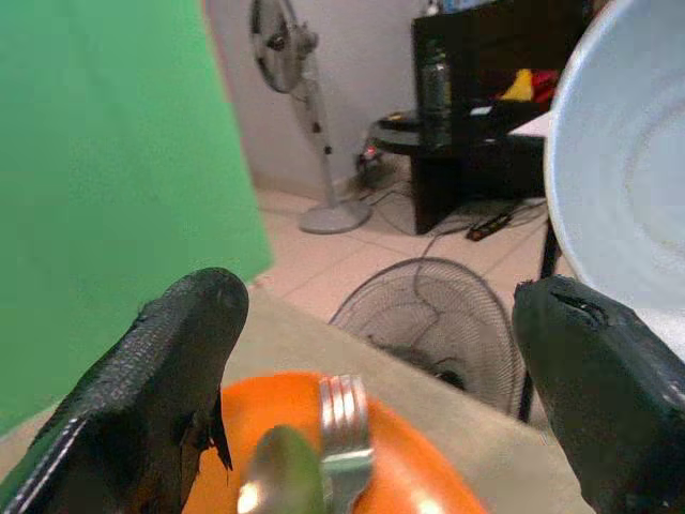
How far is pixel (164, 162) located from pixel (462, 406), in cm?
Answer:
Approximately 25.1 cm
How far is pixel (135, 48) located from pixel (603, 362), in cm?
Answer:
Approximately 30.2 cm
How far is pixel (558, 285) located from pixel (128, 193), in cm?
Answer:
Approximately 28.1 cm
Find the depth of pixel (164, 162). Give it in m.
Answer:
Approximately 0.301 m
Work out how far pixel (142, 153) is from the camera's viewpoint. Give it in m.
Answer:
Approximately 0.289 m
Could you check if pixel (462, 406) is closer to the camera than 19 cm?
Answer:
No
